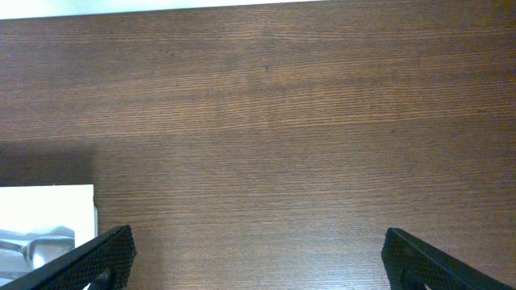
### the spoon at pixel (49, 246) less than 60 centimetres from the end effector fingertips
yes

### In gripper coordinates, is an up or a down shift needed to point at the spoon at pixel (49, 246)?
down

